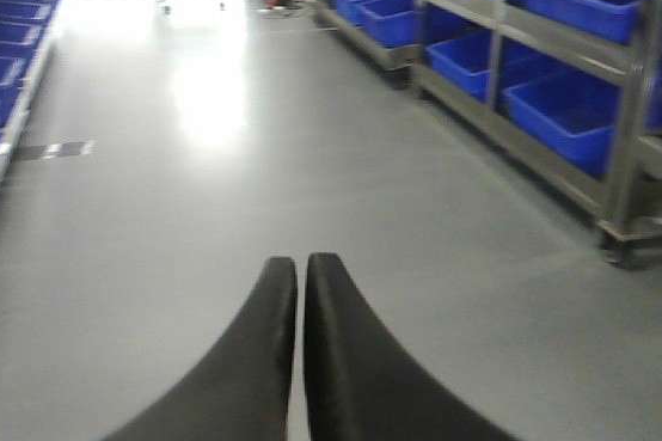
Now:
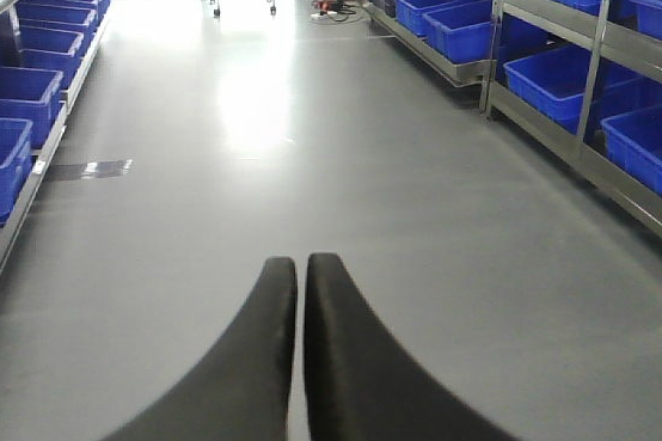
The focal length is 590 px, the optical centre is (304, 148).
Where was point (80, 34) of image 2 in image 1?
[36, 26]
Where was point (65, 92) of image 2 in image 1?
[23, 80]
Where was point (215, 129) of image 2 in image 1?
[169, 113]
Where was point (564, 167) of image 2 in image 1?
[480, 135]
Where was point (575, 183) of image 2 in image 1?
[488, 147]
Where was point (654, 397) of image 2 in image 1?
[537, 302]
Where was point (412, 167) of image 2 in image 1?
[349, 139]
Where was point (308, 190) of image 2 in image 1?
[256, 161]
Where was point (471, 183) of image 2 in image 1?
[399, 150]
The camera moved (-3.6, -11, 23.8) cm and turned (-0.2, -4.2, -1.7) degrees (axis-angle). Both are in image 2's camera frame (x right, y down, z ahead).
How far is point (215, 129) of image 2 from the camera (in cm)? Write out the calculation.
In image 1: (169, 113)
Lens distortion: small
Without the rotation = (169, 113) rotated by (0.2, 4.2, 1.7) degrees = (215, 108)
Parallax in y = 108 - 129 = -21 px
Pixels from centre = 108 - 148 = -40 px
Depth = (focal length · move down - pixels from centre · move ahead) / parallax = (590 · (-11) - (-40) · 23.8) / (-21) = (-6490 - (-952)) / (-21) = -5538 / (-21) = 263.7 cm
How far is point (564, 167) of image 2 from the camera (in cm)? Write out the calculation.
In image 1: (480, 135)
Lens distortion: small
Without the rotation = (480, 135) rotated by (0.2, 4.2, 1.7) degrees = (529, 139)
Parallax in x = 529 - 564 = -35 px
Pixels from centre = 529 - 304 = 225 px
Depth = (focal length · move right - pixels from centre · move ahead) / parallax = (590 · (-3.6) - 225 · 23.8) / (-35) = (-2124 - 5355) / (-35) = -7479 / (-35) = 213.7 cm
